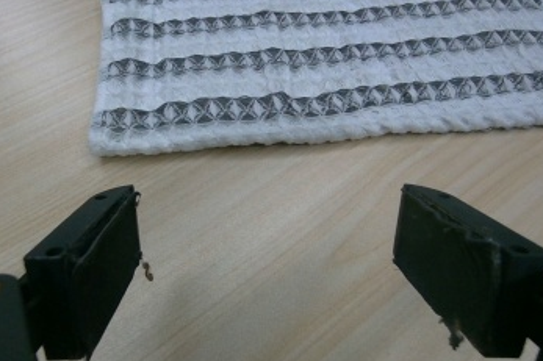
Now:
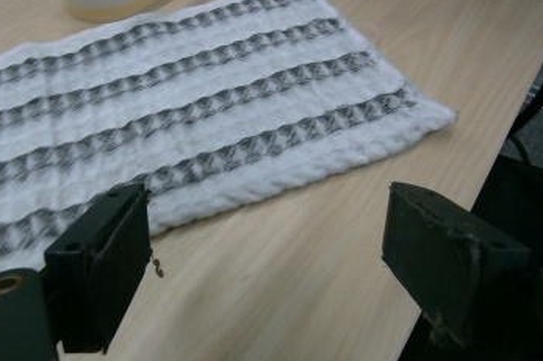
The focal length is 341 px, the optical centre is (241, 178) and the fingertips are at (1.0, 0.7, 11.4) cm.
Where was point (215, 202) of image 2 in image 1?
[432, 121]
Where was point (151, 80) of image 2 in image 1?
[358, 18]
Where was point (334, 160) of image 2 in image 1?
out of view
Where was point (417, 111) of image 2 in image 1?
out of view
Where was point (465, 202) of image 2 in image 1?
out of view
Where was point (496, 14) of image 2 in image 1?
out of view
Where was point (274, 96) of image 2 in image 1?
[480, 50]
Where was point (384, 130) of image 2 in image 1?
out of view
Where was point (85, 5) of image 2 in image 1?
out of view
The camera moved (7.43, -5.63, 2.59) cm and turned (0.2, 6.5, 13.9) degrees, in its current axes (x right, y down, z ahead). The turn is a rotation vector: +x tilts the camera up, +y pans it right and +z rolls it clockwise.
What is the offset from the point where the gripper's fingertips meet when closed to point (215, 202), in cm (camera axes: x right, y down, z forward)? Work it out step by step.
In image 1: (432, 121)
Lens distortion: small
With the camera's turn undone = (432, 121) rotated by (-0.2, -6.5, -13.9) degrees = (367, 88)
Parallax in x = 367 − 215 = 152 px
Pixels from centre = 367 − 241 = 126 px
Depth = (focal length × move right − pixels from centre × move ahead) ÷ parallax = (341 × 7.43 − 126 × 2.59) ÷ 152 = (2533.63 − 326.34) ÷ 152 = 2207.29 ÷ 152 = 14.5 cm
Right of the camera = (x − centre x) × depth ÷ focal length = (215 − 241) × 14.5 ÷ 341 = -1.1 cm
Down from the camera = (y − centre y) × depth ÷ focal length = (202 − 178) × 14.5 ÷ 341 = 1.0 cm
Offset = (right, down, depth) − fingertips = (-1.1, 1.0, 14.5) − (1.0, 0.7, 11.4) = (-2.1, 0.3, 3.1) cm
Would the fingertips close on that exact spot? no
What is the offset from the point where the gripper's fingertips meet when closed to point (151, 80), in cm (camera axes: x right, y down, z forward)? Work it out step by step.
In image 1: (358, 18)
Lens distortion: small
With the camera's turn undone = (358, 18) rotated by (-0.2, -6.5, -13.9) degrees = (276, 5)
Parallax in x = 276 − 151 = 125 px
Pixels from centre = 276 − 241 = 35 px
Depth = (focal length × move right − pixels from centre × move ahead) ÷ parallax = (341 × 7.43 − 35 × 2.59) ÷ 125 = (2533.63 − 90.65) ÷ 125 = 2442.98 ÷ 125 = 19.5 cm
Right of the camera = (x − centre x) × depth ÷ focal length = (151 − 241) × 19.5 ÷ 341 = -5.1 cm
Down from the camera = (y − centre y) × depth ÷ focal length = (80 − 178) × 19.5 ÷ 341 = -5.6 cm
Offset = (right, down, depth) − fingertips = (-5.1, -5.6, 19.5) − (1.0, 0.7, 11.4) = (-6.1, -6.3, 8.1) cm
Would the fingertips close on that exact spot? no
